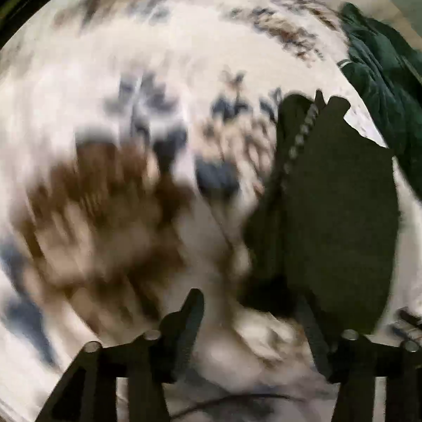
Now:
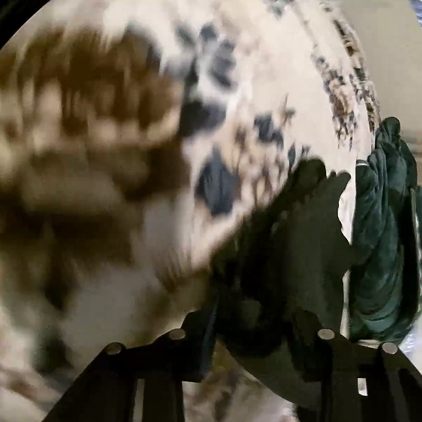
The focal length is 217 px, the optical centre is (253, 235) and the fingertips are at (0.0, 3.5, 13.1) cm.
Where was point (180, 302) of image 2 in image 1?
[235, 272]
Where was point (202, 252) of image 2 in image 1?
[234, 230]
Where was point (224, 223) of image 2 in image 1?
[239, 200]
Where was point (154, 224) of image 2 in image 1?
[187, 234]
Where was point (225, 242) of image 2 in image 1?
[251, 214]
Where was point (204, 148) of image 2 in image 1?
[188, 164]
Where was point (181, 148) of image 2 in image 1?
[171, 177]
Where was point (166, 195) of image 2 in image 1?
[183, 212]
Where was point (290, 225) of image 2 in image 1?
[297, 174]
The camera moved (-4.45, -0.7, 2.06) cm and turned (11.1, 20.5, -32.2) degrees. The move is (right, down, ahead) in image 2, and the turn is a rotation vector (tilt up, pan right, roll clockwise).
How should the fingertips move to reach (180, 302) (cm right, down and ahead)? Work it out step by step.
Match in image 1: (235, 272)
Lens distortion: too large to triangulate
Depth by eye ≈ 13.4 cm
Right of the camera ≈ -4.9 cm
Down from the camera ≈ 4.4 cm
Offset = (right, down, depth) − fingertips = (-4.9, 4.4, 13.4) − (0.0, 3.5, 13.1) = (-4.9, 0.9, 0.3) cm
Between the fingers? maybe
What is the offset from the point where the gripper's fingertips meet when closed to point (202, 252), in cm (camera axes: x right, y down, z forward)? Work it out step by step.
Match in image 1: (234, 230)
Lens distortion: small
Corrected for the turn = (234, 230) rotated by (-11.1, -20.5, 32.2) degrees = (147, 239)
Shift in x = 147 − 202 = -55 px
Pixels from centre = 147 − 253 = -106 px
Depth = (focal length × move right − pixels from centre × move ahead) ÷ shift = (217 × (-4.45) − (-106) × 2.06) ÷ (-55) = (-965.65 − (-218.36)) ÷ (-55) = -747.29 ÷ (-55) = 13.6 cm
Right of the camera = (x − centre x) × depth ÷ focal length = (202 − 253) × 13.6 ÷ 217 = -3.2 cm
Down from the camera = (y − centre y) × depth ÷ focal length = (252 − 235) × 13.6 ÷ 217 = 1.1 cm
Offset = (right, down, depth) − fingertips = (-3.2, 1.1, 13.6) − (0.0, 3.5, 13.1) = (-3.2, -2.4, 0.5) cm
Between the fingers? no
